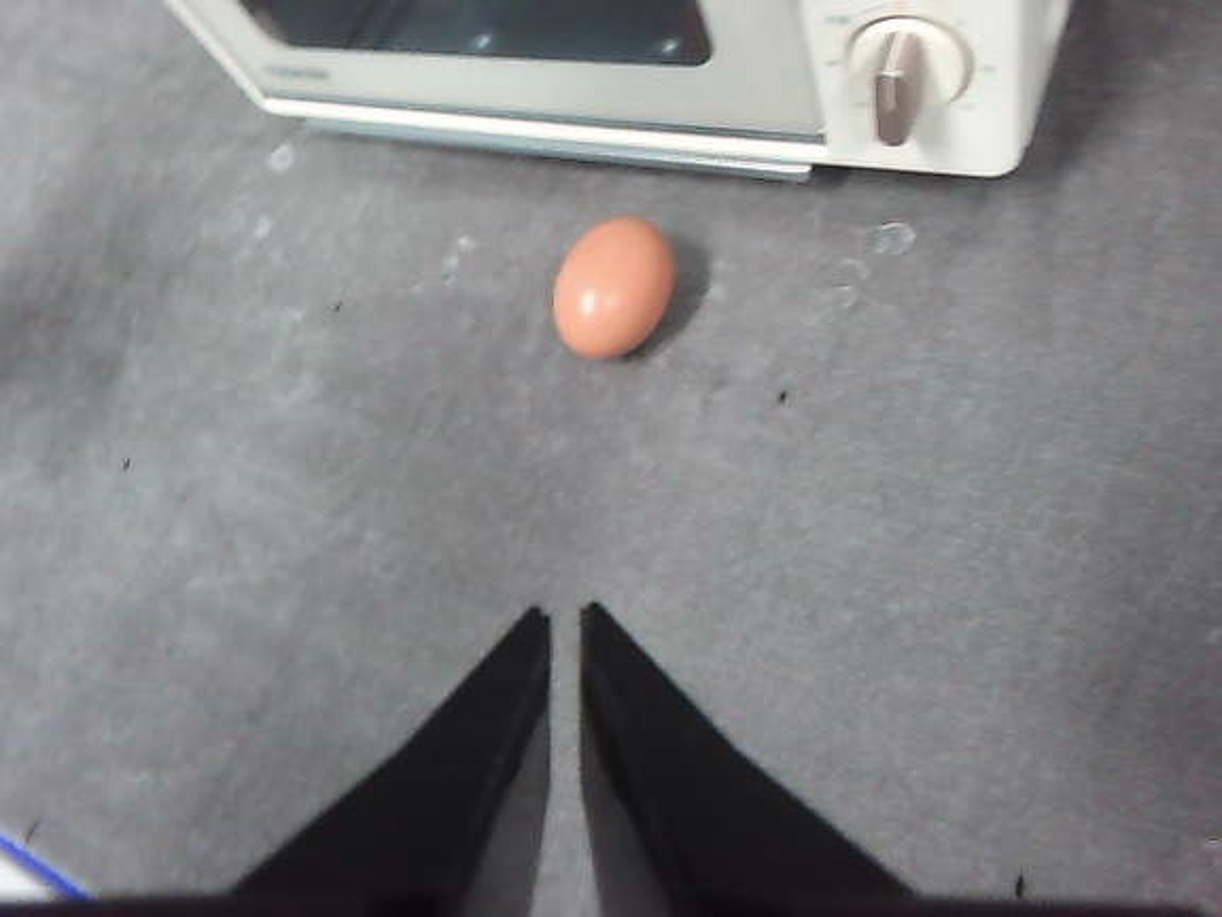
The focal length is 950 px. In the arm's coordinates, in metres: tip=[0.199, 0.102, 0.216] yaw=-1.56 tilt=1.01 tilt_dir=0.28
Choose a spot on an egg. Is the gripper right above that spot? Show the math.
Egg: pixel (616, 279)
Spot straight below the gripper: (824, 863)
Offset right in the image ≈ -0.040 m
Offset up in the image ≈ 0.191 m
Image right, in the arm's axes = (cos(yaw), sin(yaw)) = (cos(-1.56), sin(-1.56)) = (0.011, -1.000)
Image up, in the arm's axes = (-sin(yaw), cos(yaw)) = (1.000, 0.011)
Move = offset right × image right + offset up × image up = -0.040 × (0.011, -1.000) + 0.191 × (1.000, 0.011) = (0.191, 0.042) m
New position = tip + move = (0.199, 0.102) + (0.191, 0.042) = (0.390, 0.144) m
Distance to move = √(0.191² + 0.042²) = 0.196 m
Lined up (within 0.02 m)? 0.196 ≥ 0.02, so no
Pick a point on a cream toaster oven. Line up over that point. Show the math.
Cream toaster oven: pixel (771, 37)
Spot straight below the gripper: (824, 863)
Offset right in the image ≈ 0.033 m, after correcting for the viewing angle (in raw pixels, the point is left of the landing spot)
Offset up in the image ≈ 0.232 m
Image right, in the arm's axes = (cos(yaw), sin(yaw)) = (cos(-1.56), sin(-1.56)) = (0.011, -1.000)
Image up, in the arm's axes = (-sin(yaw), cos(yaw)) = (1.000, 0.011)
Move = offset right × image right + offset up × image up = 0.033 × (0.011, -1.000) + 0.232 × (1.000, 0.011) = (0.232, -0.030) m
New position = tip + move = (0.199, 0.102) + (0.232, -0.030) = (0.431, 0.072) m
Distance to move = √(0.232² + (-0.030)²) = 0.234 m
Lined up to begin with (within 0.02 m)? 0.234 ≥ 0.02, so no
